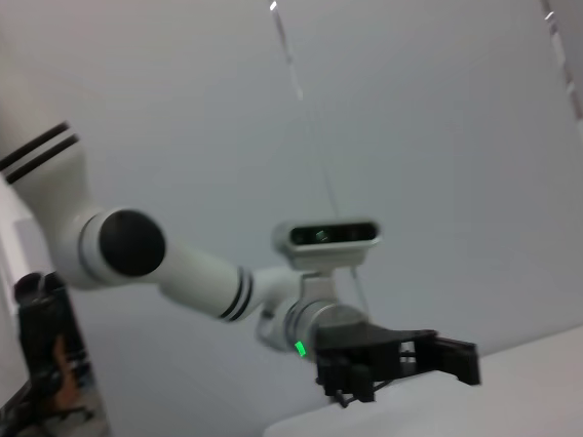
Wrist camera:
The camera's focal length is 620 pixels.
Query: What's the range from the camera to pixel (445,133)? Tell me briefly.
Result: The z-distance from the camera to pixel (445,133) is 934 mm.
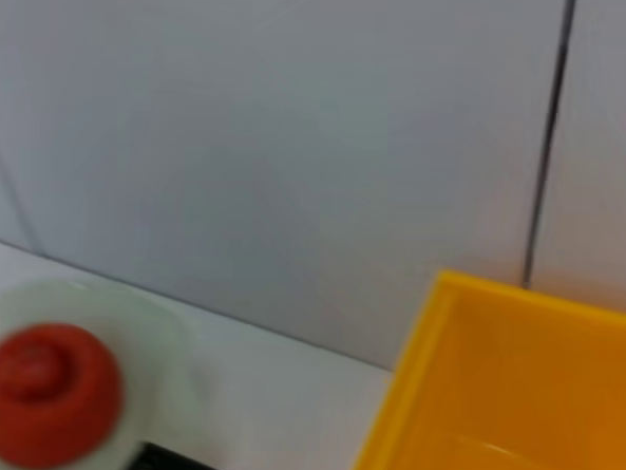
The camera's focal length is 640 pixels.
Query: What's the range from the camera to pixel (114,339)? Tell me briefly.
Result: The z-distance from the camera to pixel (114,339) is 436 mm.
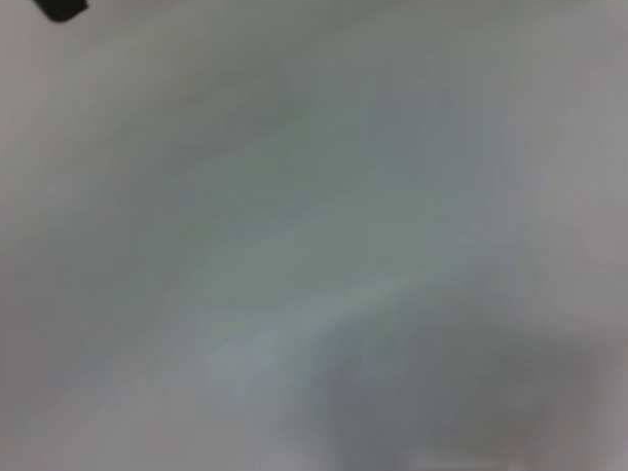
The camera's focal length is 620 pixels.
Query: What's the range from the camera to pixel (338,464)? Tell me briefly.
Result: The z-distance from the camera to pixel (338,464) is 197 mm.
